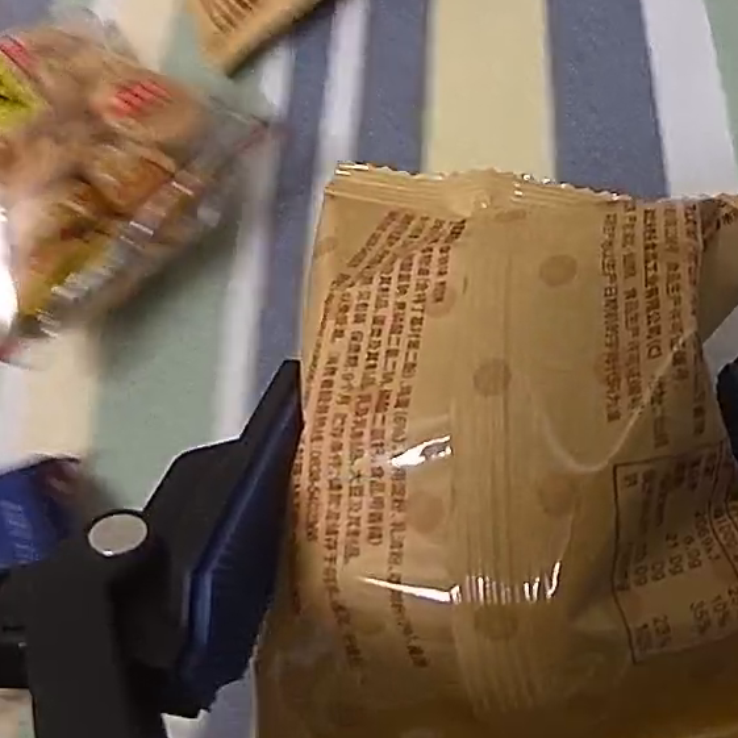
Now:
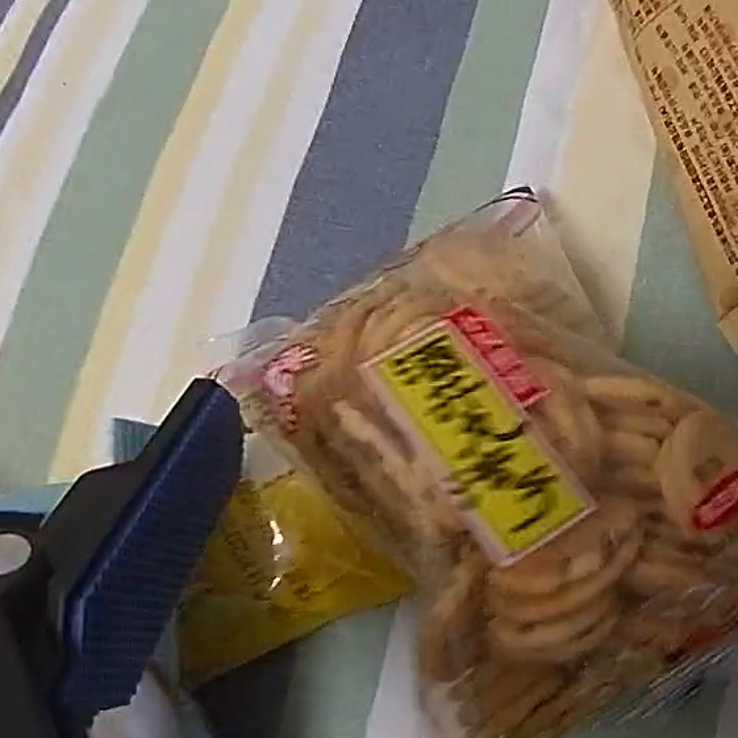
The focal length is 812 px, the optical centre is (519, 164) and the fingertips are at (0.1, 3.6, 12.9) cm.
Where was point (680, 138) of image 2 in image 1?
out of view
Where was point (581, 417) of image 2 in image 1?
[61, 79]
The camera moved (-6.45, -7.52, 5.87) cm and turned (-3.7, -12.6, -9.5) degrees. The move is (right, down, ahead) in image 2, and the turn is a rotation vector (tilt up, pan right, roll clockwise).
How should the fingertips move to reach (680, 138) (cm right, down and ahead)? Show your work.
Same point in image 1: out of view, so can't triangulate
Depth by eye ≈ 15.2 cm
Right of the camera = (x − centre x) × depth / focal length = (680 − 519) × 15.2 / 812 = 3.0 cm
Down from the camera = (y − centre y) × depth / focal length = (138 − 164) × 15.2 / 812 = -0.5 cm
From the fingertips = (right, down, depth) − fingertips = (3.0, -0.5, 15.2) − (0.1, 3.6, 12.9) = (2.9, -4.1, 2.3) cm
Between the fingers? no
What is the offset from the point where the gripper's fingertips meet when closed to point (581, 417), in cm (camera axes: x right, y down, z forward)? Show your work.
Same point in image 1: (61, 79)
Lens distortion: too large to triangulate
Depth by eye ≈ 10.7 cm
Right of the camera ≈ 0.8 cm
Down from the camera ≈ 3.5 cm
From the fingertips = (right, down, depth) − fingertips = (0.8, 3.5, 10.7) − (0.1, 3.6, 12.9) = (0.7, -0.1, -2.2) cm
Between the fingers? yes
